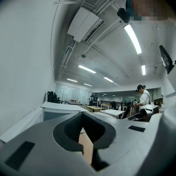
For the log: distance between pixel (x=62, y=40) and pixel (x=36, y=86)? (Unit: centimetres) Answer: 209.5cm
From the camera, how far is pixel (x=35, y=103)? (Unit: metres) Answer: 0.825m
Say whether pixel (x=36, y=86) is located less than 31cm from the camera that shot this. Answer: no
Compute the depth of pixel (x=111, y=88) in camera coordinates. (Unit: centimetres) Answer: 552.8cm
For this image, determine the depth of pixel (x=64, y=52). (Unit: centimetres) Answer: 248.4cm
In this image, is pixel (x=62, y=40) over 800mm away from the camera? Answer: yes
